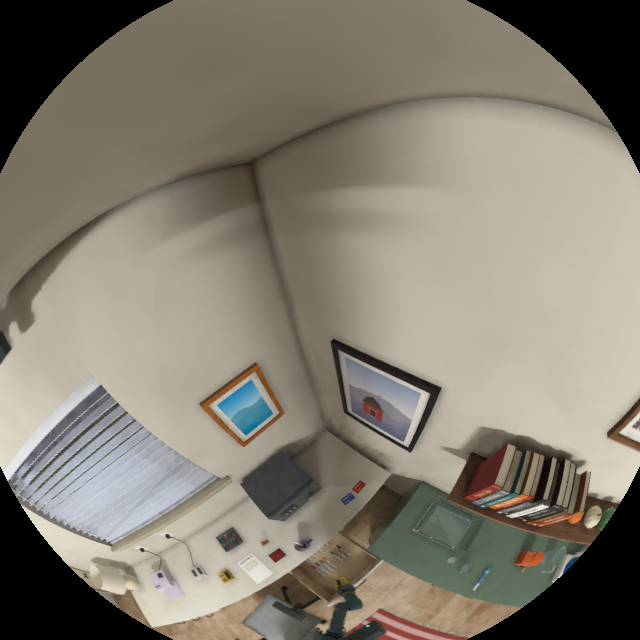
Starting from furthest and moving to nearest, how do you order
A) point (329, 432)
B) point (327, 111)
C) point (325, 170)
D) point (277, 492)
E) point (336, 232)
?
point (329, 432)
point (277, 492)
point (336, 232)
point (325, 170)
point (327, 111)

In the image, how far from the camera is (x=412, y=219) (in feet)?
1.163

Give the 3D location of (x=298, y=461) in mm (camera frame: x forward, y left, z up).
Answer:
(1291, 155, -1021)

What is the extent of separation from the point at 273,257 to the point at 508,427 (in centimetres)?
97.6

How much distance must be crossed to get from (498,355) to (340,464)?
130.2cm

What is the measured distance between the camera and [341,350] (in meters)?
0.750

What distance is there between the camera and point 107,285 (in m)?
0.375

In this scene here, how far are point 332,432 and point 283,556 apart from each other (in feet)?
3.440

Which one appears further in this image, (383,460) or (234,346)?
(383,460)

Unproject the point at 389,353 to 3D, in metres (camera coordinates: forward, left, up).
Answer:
(0.607, -0.208, -0.100)

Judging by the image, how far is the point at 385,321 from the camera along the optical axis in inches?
21.81

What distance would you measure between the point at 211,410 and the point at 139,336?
1.355ft

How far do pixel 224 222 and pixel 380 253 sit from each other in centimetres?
49.4

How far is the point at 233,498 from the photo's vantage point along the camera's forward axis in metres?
0.981

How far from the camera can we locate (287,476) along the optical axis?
3.215ft

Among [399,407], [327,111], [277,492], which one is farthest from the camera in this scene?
[277,492]

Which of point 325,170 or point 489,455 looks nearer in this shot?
point 325,170

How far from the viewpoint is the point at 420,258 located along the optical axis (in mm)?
389

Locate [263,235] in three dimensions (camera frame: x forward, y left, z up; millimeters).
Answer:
(707, 204, 305)

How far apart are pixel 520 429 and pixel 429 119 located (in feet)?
2.484

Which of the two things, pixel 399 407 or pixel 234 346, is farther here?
pixel 234 346

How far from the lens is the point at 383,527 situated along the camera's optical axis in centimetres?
91.1

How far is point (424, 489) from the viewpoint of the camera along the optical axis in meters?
0.856
